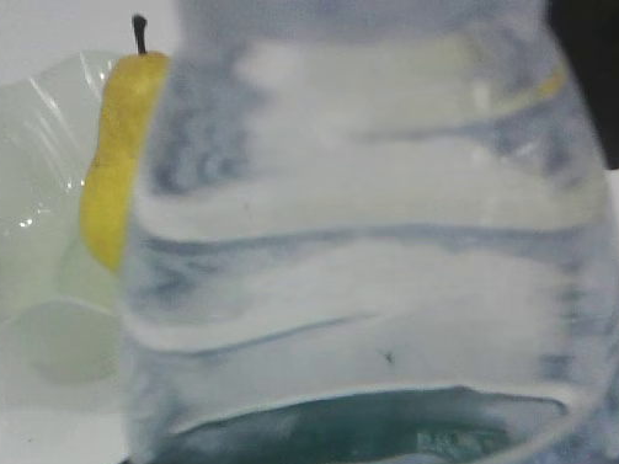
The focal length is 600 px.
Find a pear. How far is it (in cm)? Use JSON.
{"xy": [133, 86], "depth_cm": 21.5}
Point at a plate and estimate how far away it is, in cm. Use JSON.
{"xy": [51, 399], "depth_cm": 21.1}
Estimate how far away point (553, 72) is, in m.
0.331
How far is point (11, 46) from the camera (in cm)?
49.1
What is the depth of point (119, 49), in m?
0.475
